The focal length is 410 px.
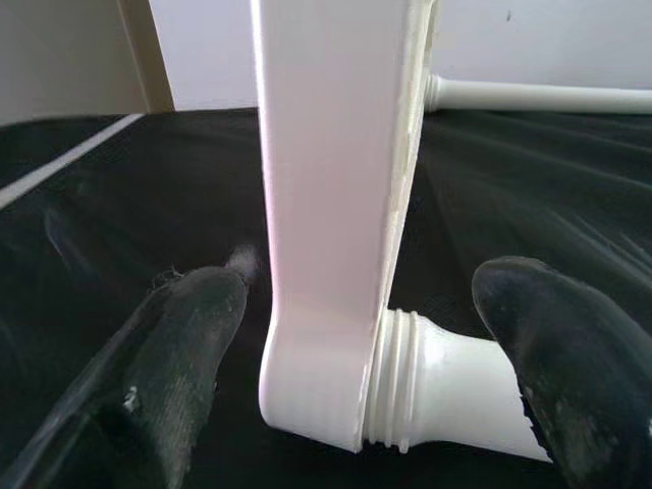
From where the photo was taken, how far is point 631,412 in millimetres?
57

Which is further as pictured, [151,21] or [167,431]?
[151,21]

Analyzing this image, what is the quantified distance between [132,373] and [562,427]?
0.227 ft

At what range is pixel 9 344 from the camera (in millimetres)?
219

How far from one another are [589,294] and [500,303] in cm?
2.0

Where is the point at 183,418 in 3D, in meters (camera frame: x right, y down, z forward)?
(-0.023, 0.029, 0.067)

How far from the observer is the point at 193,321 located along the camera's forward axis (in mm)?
74

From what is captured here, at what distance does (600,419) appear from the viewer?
0.201ft

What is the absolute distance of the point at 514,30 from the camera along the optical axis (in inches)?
23.01

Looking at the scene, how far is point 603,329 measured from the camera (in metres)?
0.064

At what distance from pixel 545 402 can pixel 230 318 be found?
0.063 meters

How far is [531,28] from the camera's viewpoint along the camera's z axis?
58.3 cm

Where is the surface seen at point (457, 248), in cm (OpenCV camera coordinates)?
(9.6, 0.6, 30.2)

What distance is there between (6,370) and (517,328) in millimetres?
234

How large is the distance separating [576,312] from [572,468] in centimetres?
2.5

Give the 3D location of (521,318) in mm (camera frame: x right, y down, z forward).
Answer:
(39, 16, 82)

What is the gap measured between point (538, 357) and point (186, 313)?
0.064 metres

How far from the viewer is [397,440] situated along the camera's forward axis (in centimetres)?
13.1

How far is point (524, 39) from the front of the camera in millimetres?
589

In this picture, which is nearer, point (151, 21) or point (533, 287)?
point (533, 287)
